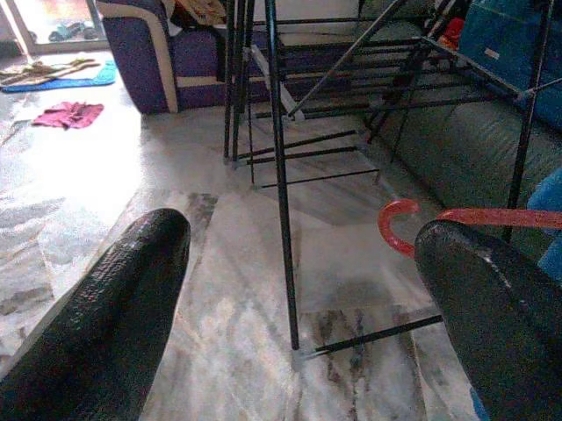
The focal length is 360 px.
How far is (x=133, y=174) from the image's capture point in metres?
1.285

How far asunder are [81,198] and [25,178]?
0.255 m

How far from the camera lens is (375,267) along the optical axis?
1.014 m

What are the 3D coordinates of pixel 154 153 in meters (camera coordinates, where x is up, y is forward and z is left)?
(0.220, 1.382, 0.503)

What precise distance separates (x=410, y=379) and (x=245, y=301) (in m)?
0.424

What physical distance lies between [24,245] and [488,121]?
1320mm

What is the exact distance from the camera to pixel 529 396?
0.204 feet

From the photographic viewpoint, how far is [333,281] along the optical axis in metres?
0.976

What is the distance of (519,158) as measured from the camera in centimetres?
77.9

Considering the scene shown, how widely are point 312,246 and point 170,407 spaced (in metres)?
0.541

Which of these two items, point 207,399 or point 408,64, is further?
point 408,64

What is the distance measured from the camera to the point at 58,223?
3.613 ft

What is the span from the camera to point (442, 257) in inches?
3.48

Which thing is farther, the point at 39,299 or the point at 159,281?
the point at 39,299

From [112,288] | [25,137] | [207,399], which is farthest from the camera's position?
[25,137]

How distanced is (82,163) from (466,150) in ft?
4.219

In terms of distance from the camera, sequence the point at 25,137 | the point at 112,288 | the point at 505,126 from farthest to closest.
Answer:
1. the point at 25,137
2. the point at 505,126
3. the point at 112,288

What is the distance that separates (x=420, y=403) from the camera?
2.497ft

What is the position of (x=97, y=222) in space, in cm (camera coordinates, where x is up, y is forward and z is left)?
(-3.8, 110.9, 58.1)

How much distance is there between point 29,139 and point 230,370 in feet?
4.155

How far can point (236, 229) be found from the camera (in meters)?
1.100

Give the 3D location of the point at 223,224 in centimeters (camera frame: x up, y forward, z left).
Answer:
(-4.3, 111.5, 19.0)

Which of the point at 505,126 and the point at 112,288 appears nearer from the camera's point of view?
the point at 112,288
